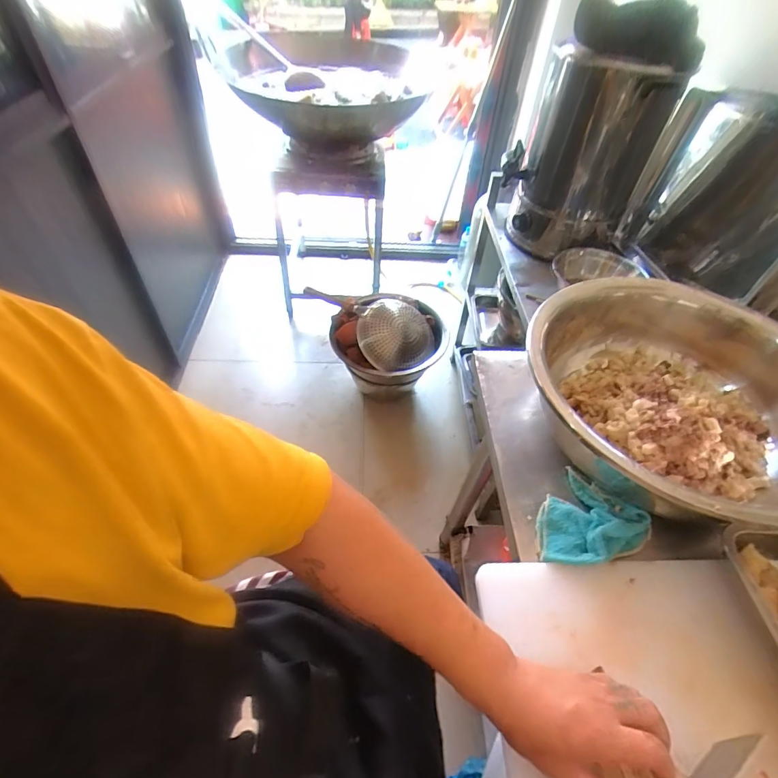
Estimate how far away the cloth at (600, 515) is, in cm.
54.9
